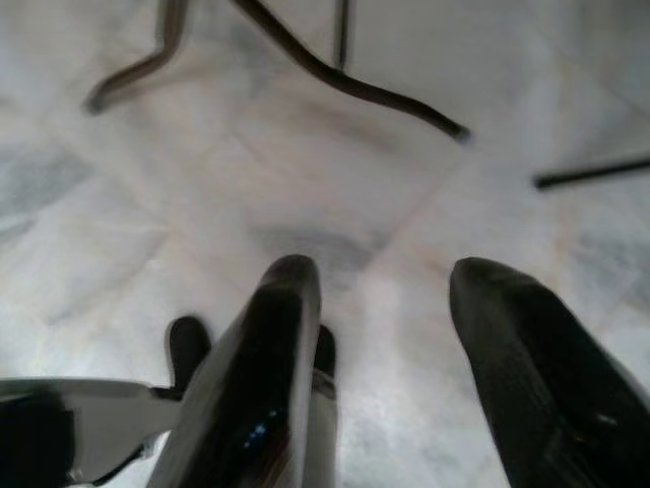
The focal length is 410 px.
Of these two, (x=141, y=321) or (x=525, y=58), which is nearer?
(x=141, y=321)

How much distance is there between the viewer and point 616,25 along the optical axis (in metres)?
0.851

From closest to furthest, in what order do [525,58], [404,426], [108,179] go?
[404,426] → [108,179] → [525,58]

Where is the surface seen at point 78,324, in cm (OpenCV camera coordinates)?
(-40.5, 13.8, 66.4)

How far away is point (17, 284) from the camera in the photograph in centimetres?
68.0

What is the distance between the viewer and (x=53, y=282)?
67.6 cm

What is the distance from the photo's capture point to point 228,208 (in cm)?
67.3

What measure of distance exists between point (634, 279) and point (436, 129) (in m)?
0.385

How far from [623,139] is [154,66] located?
796 millimetres

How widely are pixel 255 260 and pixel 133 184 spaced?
254 mm

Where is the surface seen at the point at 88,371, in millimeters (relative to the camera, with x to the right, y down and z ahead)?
(-381, 210, 653)

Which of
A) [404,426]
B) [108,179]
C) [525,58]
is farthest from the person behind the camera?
[525,58]

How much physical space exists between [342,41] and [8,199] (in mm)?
627

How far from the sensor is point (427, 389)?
61.9 centimetres

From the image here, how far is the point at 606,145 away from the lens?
0.722m

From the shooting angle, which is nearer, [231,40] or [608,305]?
[608,305]

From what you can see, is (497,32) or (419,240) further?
(497,32)

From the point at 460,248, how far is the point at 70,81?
800mm

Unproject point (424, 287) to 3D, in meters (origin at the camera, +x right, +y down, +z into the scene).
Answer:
(0.152, 0.073, 0.640)

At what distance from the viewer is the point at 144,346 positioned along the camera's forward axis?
25.70 inches

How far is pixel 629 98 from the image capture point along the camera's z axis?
793mm

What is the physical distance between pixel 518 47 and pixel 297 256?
913 mm

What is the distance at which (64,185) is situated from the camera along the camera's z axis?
0.706 metres
